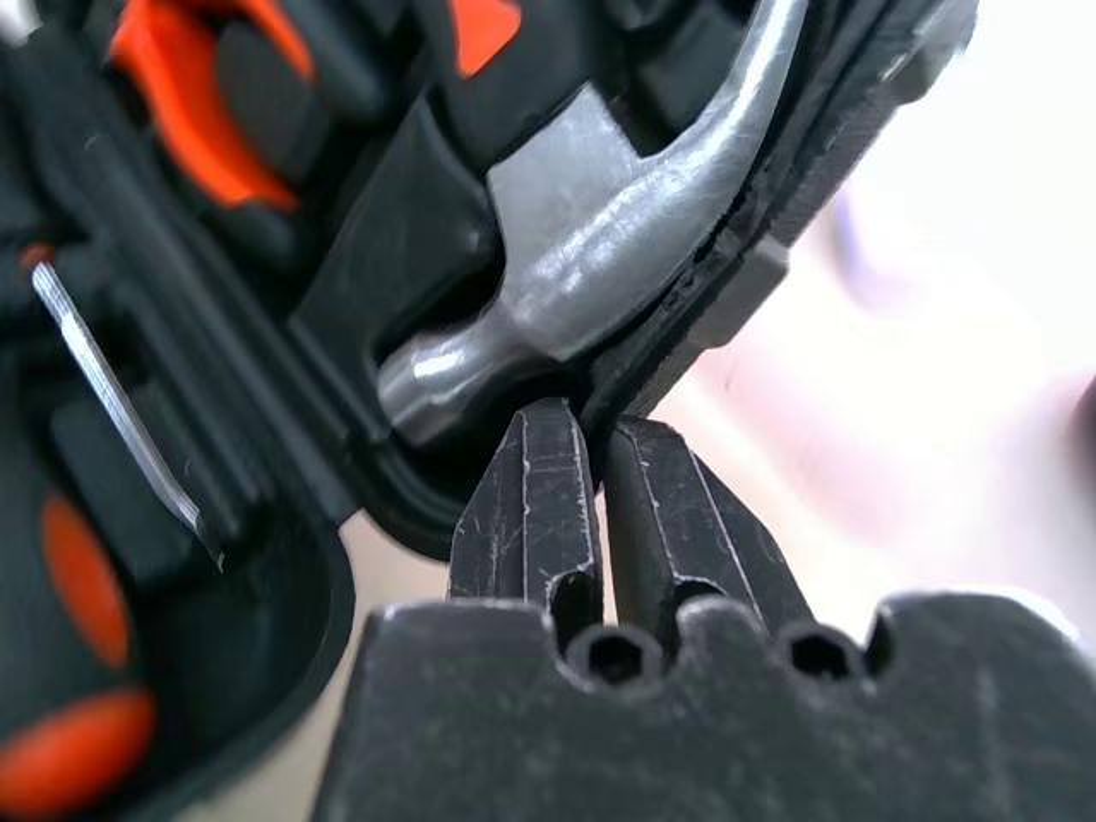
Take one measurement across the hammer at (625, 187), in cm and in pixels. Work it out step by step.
Actual span ~ 8.3 cm
Endpoints: (382, 403), (800, 33)
Span in the image = sqrt((800 - 382)**2 + (403 - 33)**2) = 558 px
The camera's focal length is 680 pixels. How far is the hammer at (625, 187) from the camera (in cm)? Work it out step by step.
Depth = focal length * actual span / span in the image = 680 * 8.3 / 558 = 10.1 cm
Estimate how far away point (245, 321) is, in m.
0.151
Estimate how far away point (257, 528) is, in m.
0.134
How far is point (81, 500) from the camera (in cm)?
12.8
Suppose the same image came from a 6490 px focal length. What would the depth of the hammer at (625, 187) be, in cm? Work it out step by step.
Depth = focal length * actual span / span in the image = 6490 * 8.3 / 558 = 96.5 cm
